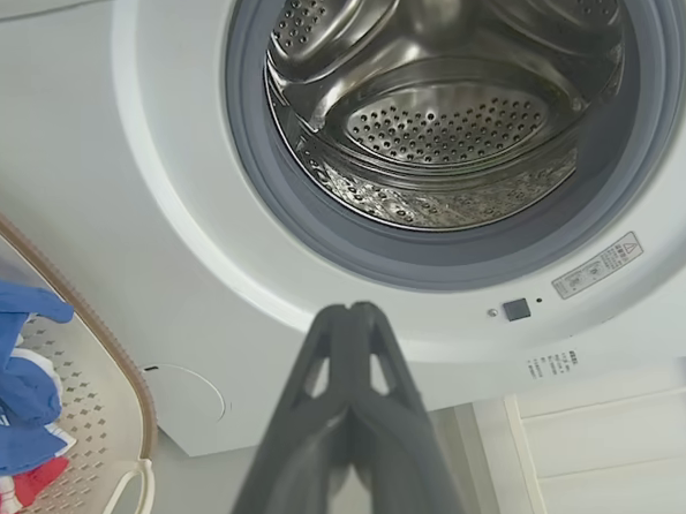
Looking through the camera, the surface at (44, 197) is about 51 cm away.
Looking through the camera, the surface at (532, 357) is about 54 cm away.
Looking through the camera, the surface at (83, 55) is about 43 cm away.
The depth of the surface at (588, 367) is 54 cm.
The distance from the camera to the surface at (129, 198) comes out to 49 cm.
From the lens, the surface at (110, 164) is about 48 cm away.
